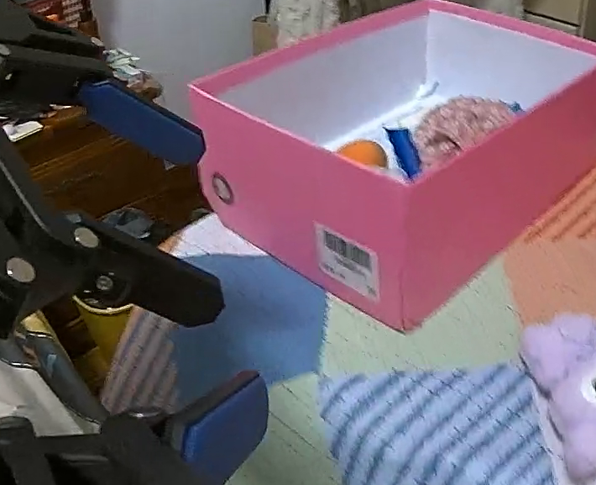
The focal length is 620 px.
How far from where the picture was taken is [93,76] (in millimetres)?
236

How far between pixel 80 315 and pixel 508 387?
1019 millimetres

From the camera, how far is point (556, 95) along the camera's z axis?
0.393m

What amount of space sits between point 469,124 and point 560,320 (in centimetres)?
17.1

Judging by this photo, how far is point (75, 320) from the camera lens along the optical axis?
1195 mm

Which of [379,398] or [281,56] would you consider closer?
[379,398]

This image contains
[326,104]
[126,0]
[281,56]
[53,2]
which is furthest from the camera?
[126,0]

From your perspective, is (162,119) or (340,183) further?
(340,183)

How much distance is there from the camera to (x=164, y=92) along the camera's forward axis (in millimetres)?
1592

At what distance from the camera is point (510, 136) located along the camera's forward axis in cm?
36.9

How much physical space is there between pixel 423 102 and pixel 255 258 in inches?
11.03

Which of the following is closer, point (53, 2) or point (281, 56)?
point (281, 56)

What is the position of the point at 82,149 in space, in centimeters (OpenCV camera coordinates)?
(-41.1, -17.0, 112.3)

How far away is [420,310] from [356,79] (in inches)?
10.27

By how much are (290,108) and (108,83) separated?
11.28 inches

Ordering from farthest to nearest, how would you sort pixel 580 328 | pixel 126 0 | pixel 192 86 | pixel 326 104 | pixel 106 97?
pixel 126 0 → pixel 326 104 → pixel 192 86 → pixel 580 328 → pixel 106 97

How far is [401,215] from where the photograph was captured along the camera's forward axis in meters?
0.322

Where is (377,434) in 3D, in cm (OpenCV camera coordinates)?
(4.0, 10.3, 32.4)

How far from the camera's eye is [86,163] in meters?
1.143

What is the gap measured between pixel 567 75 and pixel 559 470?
0.356 meters

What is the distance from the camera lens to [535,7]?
4.121ft

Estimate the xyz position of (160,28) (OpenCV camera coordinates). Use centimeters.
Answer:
(-36.4, -52.8, 149.7)

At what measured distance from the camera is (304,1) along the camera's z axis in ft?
3.385
